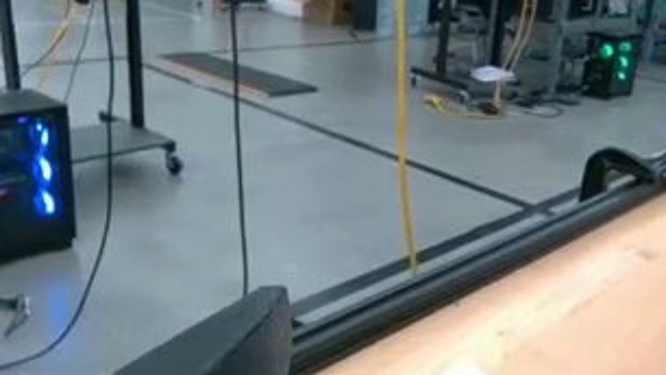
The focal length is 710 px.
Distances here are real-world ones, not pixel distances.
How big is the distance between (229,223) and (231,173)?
0.427 m

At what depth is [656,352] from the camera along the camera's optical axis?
1.405 ft

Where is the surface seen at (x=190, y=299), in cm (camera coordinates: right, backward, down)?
(-34.7, -181.1, 27.8)

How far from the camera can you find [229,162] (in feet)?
8.908

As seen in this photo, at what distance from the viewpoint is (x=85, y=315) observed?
1.732 m

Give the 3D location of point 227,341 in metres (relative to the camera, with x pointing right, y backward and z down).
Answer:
(-0.012, -0.086, 0.018)

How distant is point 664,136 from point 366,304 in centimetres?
315.2

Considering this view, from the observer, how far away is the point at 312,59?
164.24 inches

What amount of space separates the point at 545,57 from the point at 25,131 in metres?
2.631

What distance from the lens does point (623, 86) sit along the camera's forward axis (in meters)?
3.726

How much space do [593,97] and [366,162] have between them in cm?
174.9

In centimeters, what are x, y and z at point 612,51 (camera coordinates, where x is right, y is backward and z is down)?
(152.5, -367.6, -74.3)

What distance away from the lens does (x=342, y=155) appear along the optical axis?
2800 mm

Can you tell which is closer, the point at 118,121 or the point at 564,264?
the point at 564,264

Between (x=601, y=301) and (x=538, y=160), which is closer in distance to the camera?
(x=601, y=301)

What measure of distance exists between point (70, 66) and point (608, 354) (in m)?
3.254

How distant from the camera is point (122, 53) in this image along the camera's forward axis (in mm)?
3154

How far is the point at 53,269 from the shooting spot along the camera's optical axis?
1940mm

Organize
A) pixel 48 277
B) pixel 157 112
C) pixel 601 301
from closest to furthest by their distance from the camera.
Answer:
pixel 601 301
pixel 48 277
pixel 157 112

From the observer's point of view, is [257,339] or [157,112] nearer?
[257,339]

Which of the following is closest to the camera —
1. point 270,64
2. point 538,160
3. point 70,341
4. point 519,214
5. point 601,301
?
point 601,301

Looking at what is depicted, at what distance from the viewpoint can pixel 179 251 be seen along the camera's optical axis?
205.0 cm

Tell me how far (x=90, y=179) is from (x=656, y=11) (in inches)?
135.52
